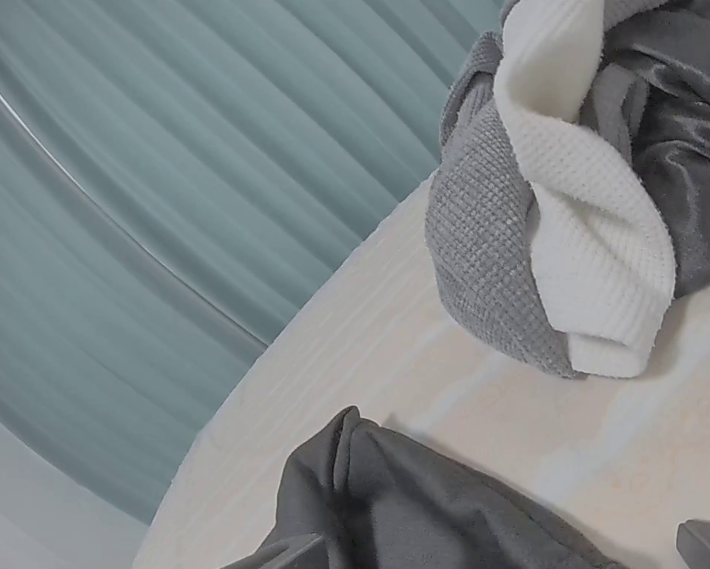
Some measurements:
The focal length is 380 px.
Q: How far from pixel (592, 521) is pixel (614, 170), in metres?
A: 0.103m
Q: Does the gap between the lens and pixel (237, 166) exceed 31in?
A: yes
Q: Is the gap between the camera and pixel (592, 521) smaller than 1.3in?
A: no
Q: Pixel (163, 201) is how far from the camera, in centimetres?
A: 152.2cm
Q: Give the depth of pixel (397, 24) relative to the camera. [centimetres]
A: 125.6cm
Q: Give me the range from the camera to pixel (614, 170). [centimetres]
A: 9.7cm
